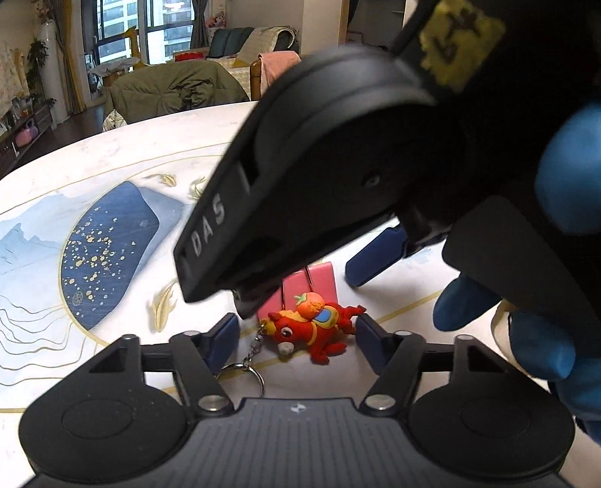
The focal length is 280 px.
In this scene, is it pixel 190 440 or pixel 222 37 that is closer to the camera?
pixel 190 440

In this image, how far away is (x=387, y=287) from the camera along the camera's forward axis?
19.3 centimetres

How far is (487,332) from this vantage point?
0.165 metres

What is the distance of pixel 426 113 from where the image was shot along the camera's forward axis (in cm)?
4.1

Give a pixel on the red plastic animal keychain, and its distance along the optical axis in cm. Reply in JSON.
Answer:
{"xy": [313, 327], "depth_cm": 14.8}

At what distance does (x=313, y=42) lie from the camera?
5.467ft

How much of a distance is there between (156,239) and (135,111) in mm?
983

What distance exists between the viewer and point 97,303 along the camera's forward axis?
16.3cm

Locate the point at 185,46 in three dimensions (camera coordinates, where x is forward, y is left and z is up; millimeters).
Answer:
(3414, 1778, 3108)

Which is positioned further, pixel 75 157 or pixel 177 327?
pixel 75 157

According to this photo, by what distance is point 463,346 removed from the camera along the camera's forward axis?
0.264ft

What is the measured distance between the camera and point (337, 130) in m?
0.041

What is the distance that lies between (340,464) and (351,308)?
119 mm

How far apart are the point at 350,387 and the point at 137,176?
0.999 feet

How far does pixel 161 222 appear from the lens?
0.229 metres

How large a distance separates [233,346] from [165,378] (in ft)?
0.164

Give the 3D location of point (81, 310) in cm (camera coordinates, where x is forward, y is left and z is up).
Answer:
(15.7, 15.9, -4.7)

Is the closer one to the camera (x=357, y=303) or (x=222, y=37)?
(x=357, y=303)
